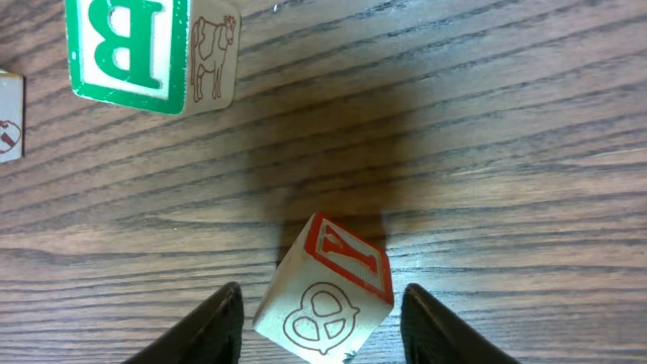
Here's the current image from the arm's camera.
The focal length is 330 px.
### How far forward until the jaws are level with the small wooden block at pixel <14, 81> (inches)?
1.6 inches

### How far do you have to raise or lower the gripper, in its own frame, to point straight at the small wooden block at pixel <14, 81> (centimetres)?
5.6 centimetres up

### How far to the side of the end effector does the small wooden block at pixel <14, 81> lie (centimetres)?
10.3 centimetres to the left

